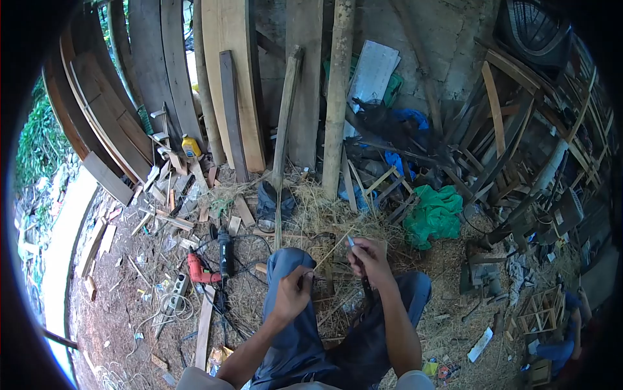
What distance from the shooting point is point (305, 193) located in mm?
1007

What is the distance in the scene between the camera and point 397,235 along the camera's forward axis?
926mm

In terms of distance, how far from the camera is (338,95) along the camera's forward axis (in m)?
0.732

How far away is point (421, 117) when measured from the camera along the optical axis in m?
1.245

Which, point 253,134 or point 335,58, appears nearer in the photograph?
point 335,58

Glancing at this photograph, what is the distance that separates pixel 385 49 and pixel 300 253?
120.3 centimetres

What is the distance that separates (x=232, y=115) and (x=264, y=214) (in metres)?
0.524

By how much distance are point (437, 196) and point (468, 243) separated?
0.361 m

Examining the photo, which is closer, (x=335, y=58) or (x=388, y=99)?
(x=335, y=58)

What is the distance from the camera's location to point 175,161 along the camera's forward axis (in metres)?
1.075

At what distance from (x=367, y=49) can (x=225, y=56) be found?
0.804m

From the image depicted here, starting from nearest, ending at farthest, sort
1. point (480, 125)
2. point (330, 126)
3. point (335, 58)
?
point (335, 58), point (330, 126), point (480, 125)

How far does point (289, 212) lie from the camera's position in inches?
40.17

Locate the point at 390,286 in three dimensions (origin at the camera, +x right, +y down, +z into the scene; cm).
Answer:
(15.1, 18.2, 37.7)

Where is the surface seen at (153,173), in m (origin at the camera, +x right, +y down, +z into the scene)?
(-1.230, -0.201, 1.103)

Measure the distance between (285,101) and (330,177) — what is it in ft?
1.395

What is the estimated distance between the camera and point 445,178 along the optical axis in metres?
1.061

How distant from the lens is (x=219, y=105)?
0.830 meters

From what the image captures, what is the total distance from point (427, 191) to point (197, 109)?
159.1 centimetres

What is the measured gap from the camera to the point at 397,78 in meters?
1.071

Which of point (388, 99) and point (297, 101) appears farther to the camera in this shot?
point (388, 99)

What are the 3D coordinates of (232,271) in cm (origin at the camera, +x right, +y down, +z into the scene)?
(-41.8, 33.9, 85.5)

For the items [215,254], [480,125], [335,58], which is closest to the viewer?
[335,58]
